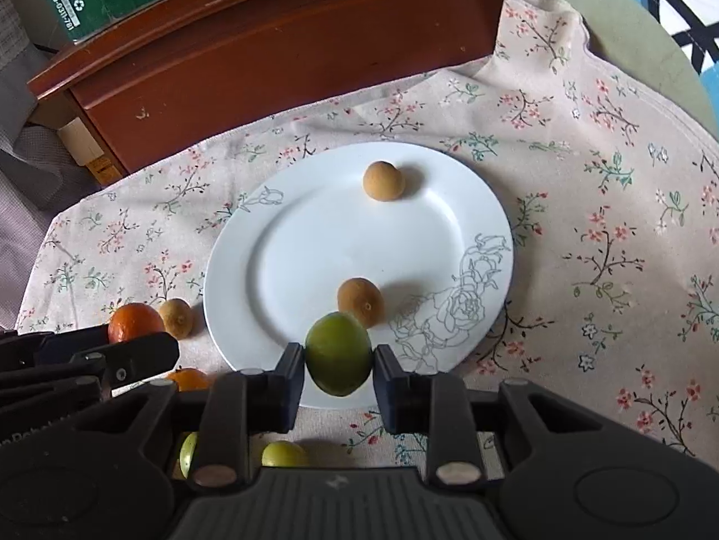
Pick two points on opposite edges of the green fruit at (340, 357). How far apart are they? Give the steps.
Real span: about 2.8 cm
Edge pixels: (324, 316), (353, 391)
Span in the image = sqrt((353 - 324)^2 + (391 - 316)^2) = 80 px
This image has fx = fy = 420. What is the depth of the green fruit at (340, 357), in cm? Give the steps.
Depth = focal length * real span / span in the image = 420 * 2.8 / 80 = 14.7 cm
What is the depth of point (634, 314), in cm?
19.0
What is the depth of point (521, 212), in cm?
26.0
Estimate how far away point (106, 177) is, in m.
0.573
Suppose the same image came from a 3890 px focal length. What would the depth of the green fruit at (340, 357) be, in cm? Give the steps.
Depth = focal length * real span / span in the image = 3890 * 2.8 / 80 = 136.2 cm
